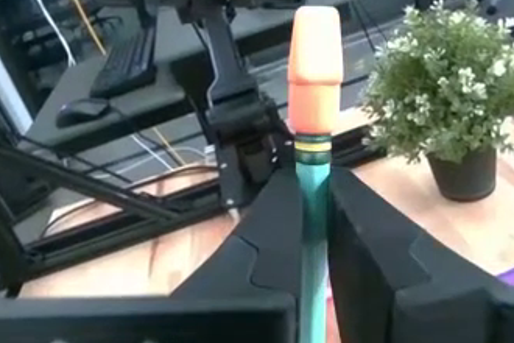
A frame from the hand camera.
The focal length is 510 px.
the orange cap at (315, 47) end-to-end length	26 mm
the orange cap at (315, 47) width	10 mm
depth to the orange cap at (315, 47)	100 mm
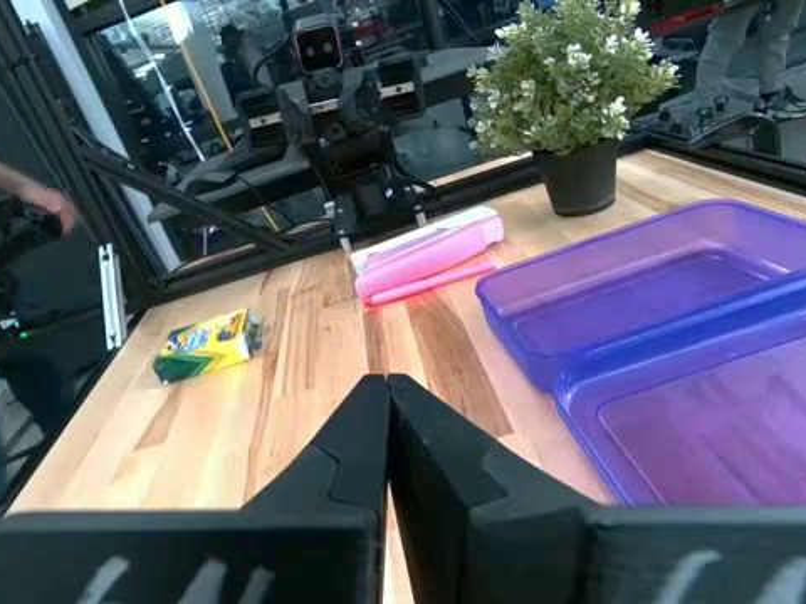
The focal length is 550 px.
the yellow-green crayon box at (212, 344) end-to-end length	112 mm
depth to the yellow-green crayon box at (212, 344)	551 mm
